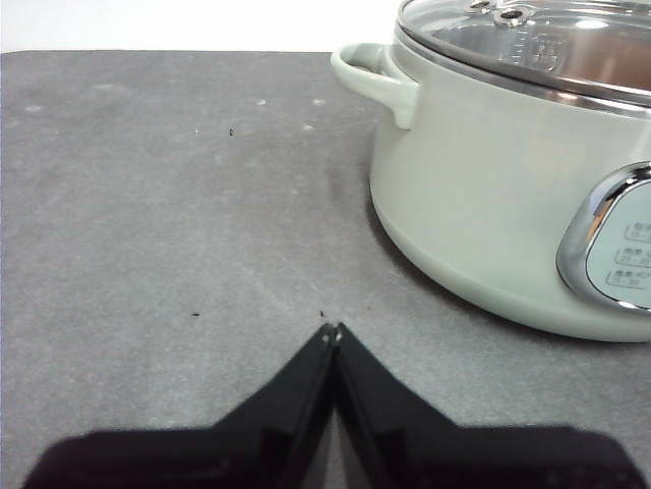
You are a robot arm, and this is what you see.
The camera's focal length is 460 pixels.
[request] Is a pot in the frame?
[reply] yes
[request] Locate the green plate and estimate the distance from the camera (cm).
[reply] can't see any green plate
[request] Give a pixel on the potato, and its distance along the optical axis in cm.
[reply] not in this picture
